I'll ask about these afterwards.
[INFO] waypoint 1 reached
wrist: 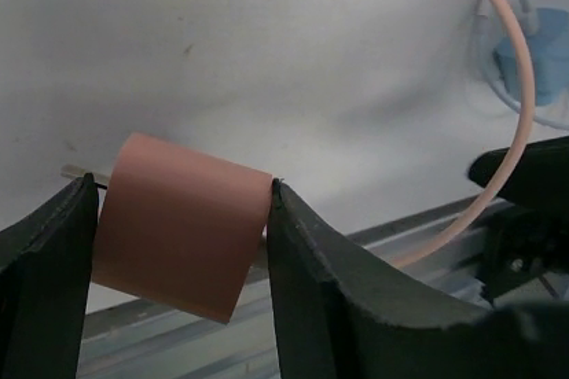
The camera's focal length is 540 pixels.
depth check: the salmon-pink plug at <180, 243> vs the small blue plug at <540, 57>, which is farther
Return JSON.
{"answer": "small blue plug"}

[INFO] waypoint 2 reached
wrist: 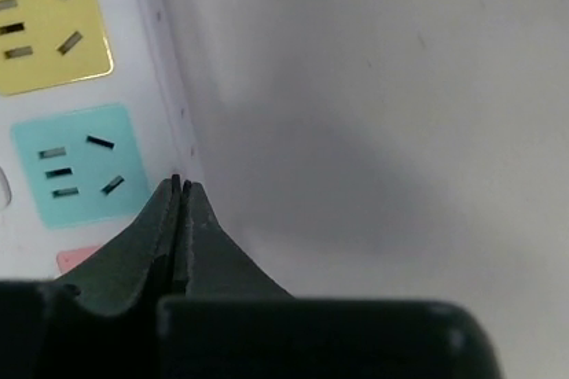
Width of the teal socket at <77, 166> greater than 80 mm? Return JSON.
{"answer": false}

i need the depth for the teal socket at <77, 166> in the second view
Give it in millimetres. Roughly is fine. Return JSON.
{"answer_mm": 153}

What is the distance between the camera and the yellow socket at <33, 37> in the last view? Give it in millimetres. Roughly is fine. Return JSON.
{"answer_mm": 140}

